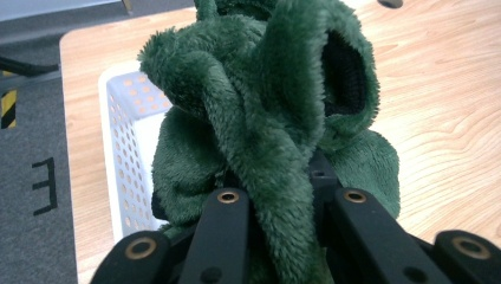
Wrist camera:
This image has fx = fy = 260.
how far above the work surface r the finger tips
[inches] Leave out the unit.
6.7
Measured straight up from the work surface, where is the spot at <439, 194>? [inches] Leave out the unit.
0.0
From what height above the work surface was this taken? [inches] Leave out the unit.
10.8
